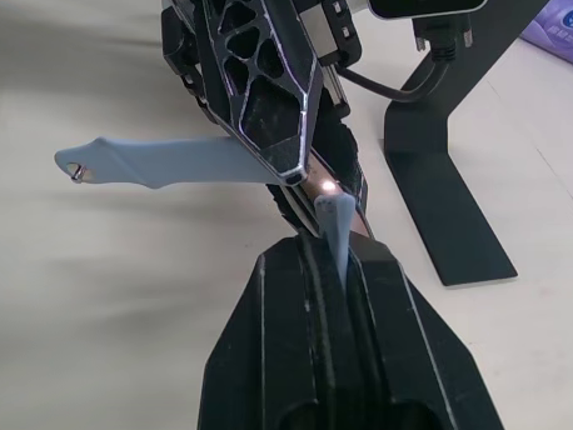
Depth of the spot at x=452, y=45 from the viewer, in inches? 7.2 in
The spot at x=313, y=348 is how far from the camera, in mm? 65 mm
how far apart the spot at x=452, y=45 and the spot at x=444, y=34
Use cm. 0.8 cm
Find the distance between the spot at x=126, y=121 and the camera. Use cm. 23.8 cm
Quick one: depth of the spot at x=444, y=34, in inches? 6.9 in
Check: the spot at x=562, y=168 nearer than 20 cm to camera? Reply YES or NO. NO
